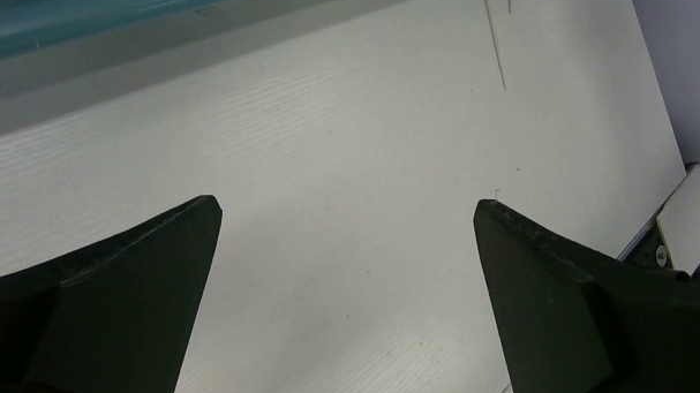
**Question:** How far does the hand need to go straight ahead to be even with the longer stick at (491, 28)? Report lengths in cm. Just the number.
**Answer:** 34.3

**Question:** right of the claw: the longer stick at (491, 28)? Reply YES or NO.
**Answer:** YES

